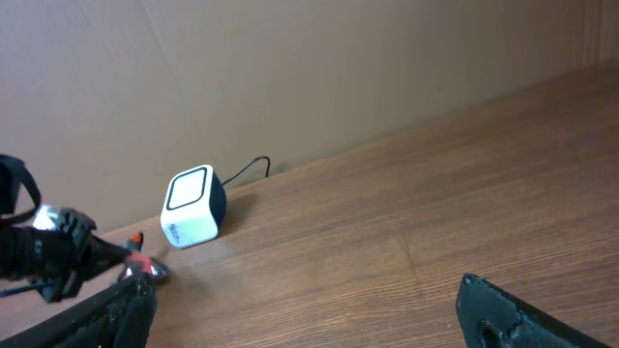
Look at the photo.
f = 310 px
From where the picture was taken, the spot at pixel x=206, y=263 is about 0.456m away.
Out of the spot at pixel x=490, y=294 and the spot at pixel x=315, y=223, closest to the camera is the spot at pixel x=490, y=294.
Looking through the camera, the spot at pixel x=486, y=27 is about 0.535m away.
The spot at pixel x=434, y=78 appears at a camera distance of 0.575m.
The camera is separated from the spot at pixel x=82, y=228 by 0.367m.
